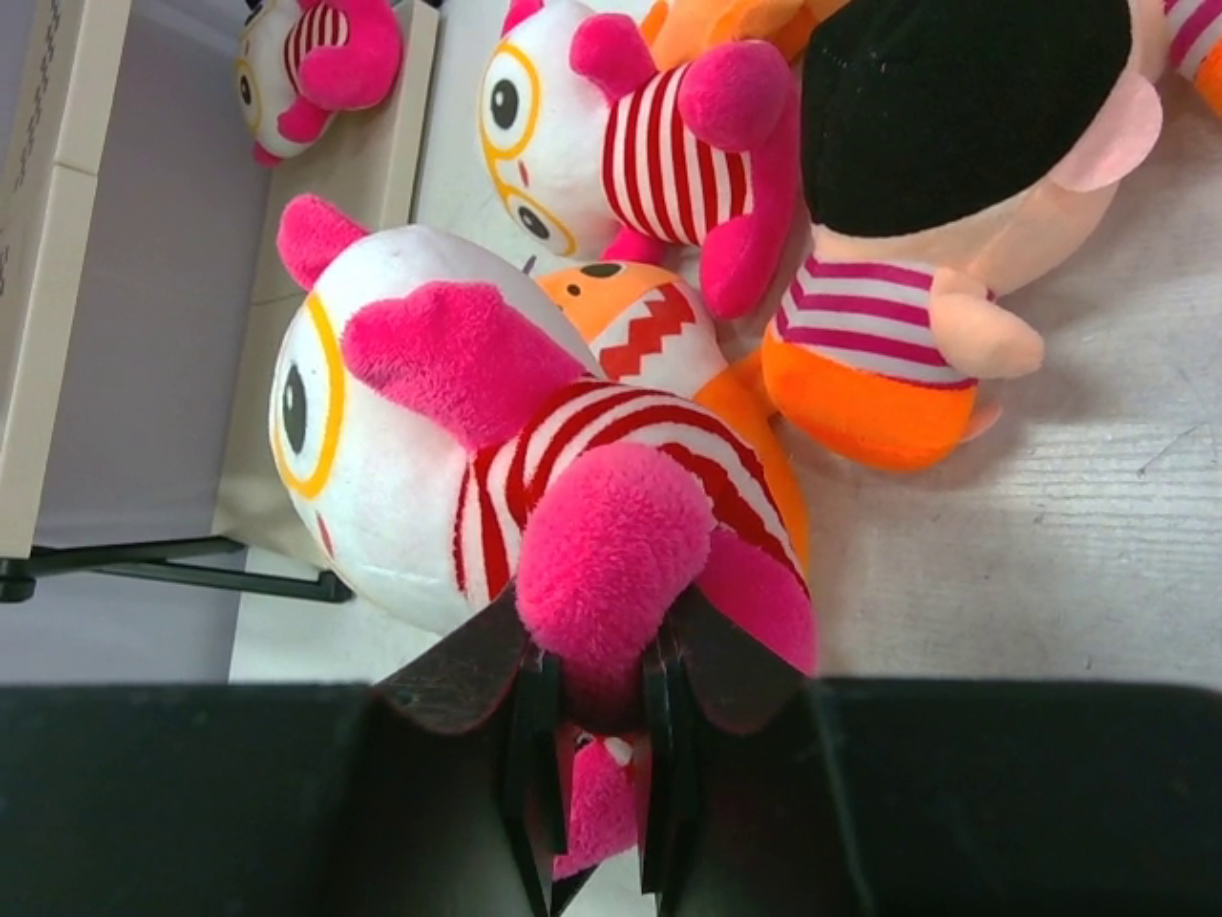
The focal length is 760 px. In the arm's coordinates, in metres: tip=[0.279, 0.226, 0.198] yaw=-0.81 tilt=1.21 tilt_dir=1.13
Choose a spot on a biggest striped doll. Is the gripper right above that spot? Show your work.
Biggest striped doll: at (461, 453)
Where the gripper would land: (955, 577)
Gap right in the picture ≈ -0.021 m
Gap up in the picture ≈ 0.020 m
Picture right, in the arm's axes = (cos(yaw), sin(yaw)) = (cos(-0.81), sin(-0.81)) = (0.689, -0.724)
Picture up, in the arm's axes = (-sin(yaw), cos(yaw)) = (0.724, 0.689)
Move = gap right · picture right + gap up · picture up = -0.021 · (0.689, -0.724) + 0.020 · (0.724, 0.689) = (0.000, 0.029) m
Goal = tip + move = (0.279, 0.226) + (0.000, 0.029) = (0.279, 0.255) m
Distance to move = √(0.000² + 0.029²) = 0.029 m
Lined up (within 0.02 m)? 0.029 ≥ 0.02, so no
